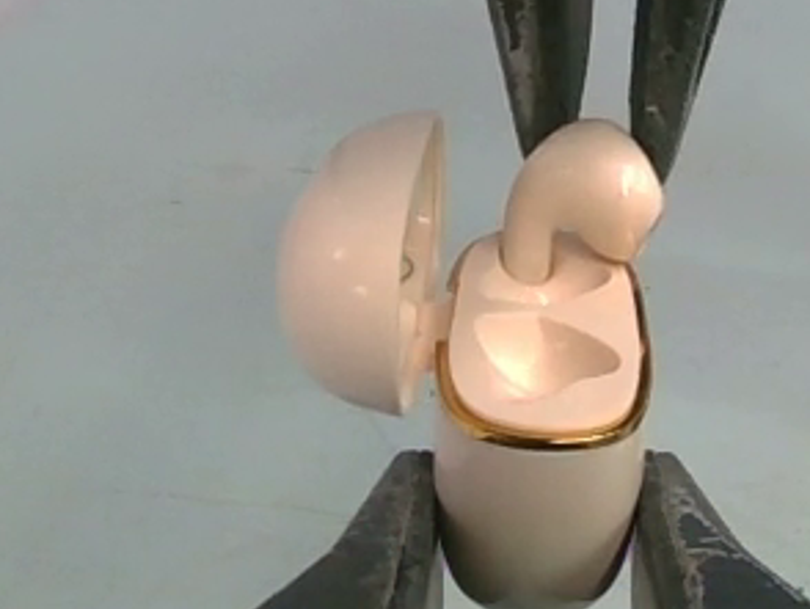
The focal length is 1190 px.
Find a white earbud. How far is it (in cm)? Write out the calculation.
Position in the image: (582, 194)
Opposite edges: (504, 214), (657, 180)
Size in pixels = sqrt((657 - 504)^2 + (214 - 180)^2) = 157 px
True size: about 1.8 cm
Distance from the camera = focal length * true size / size in pixels = 1190 * 1.8 / 157 = 13.6 cm
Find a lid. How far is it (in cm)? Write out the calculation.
Position in the image: (362, 227)
Opposite edges: (279, 257), (439, 264)
Size in pixels = sqrt((439 - 279)^2 + (264 - 257)^2) = 160 px
True size: about 1.6 cm
Distance from the camera = focal length * true size / size in pixels = 1190 * 1.6 / 160 = 11.9 cm
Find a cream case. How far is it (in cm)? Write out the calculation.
Position in the image: (524, 337)
Opposite edges: (299, 357), (648, 375)
Size in pixels = sqrt((648 - 299)^2 + (375 - 357)^2) = 349 px
True size: about 3.5 cm
Distance from the camera = focal length * true size / size in pixels = 1190 * 3.5 / 349 = 11.9 cm
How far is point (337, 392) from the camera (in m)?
0.114
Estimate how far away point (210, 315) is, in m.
0.538
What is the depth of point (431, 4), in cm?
71.8
